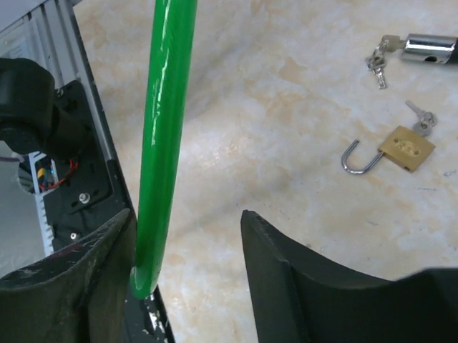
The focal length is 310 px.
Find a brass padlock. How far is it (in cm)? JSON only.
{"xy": [406, 148], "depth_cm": 29.0}
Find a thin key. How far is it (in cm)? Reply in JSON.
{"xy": [427, 117], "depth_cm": 29.9}
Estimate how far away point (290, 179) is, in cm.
32.9
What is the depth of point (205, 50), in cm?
41.1
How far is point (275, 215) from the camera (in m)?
0.32
